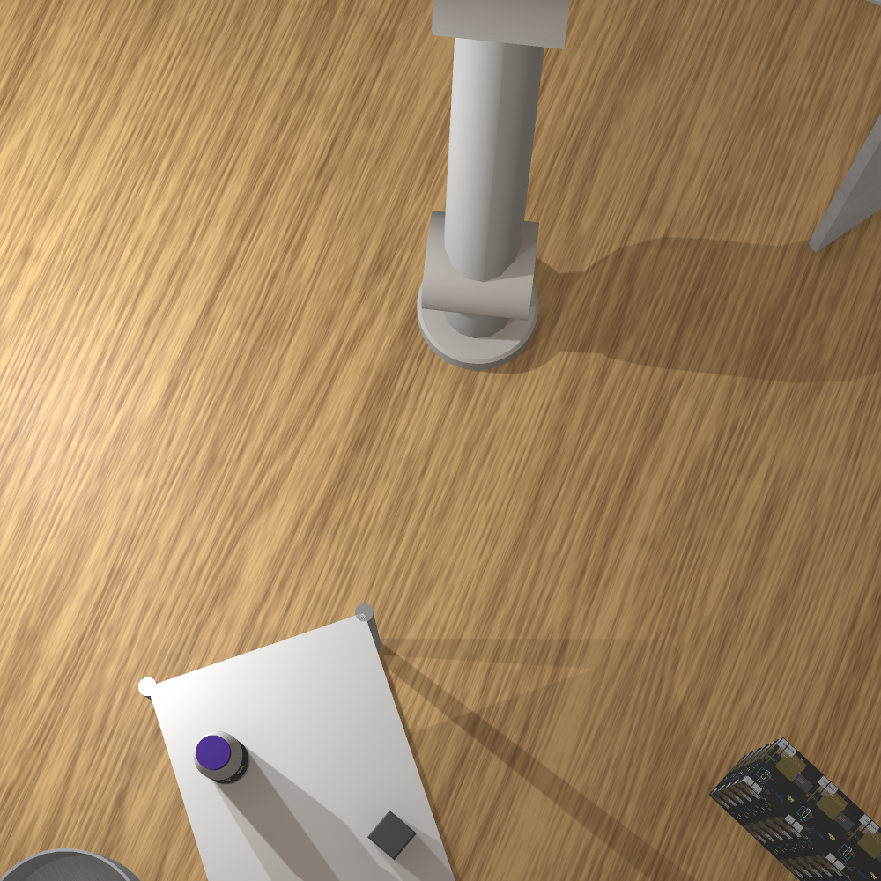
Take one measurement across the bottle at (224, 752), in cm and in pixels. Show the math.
Physical span ≈ 4.1 cm
Opposite edges: (208, 777), (234, 738)
Span in pixels = √((234 - 208)² + (777 - 738)²) = 47 px
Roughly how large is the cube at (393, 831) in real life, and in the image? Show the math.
Physical span ≈ 3.1 cm
Opposite edges: (380, 848), (402, 822)
Span in pixels = √((402 - 380)² + (848 - 822)²) = 34 px
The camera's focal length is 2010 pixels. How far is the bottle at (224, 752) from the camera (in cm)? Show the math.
Depth = focal length × physical span / span in pixels = 2010 × 4.1 / 47 = 175.3 cm
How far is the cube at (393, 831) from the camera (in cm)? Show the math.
Depth = focal length × physical span / span in pixels = 2010 × 3.1 / 34 = 183.3 cm
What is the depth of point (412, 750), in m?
2.149
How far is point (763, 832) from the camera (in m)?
2.051
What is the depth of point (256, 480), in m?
2.215
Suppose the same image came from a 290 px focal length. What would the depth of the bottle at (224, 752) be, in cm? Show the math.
Depth = focal length × physical span / span in pixels = 290 × 4.1 / 47 = 25.3 cm
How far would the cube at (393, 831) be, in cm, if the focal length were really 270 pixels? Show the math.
Depth = focal length × physical span / span in pixels = 270 × 3.1 / 34 = 24.6 cm
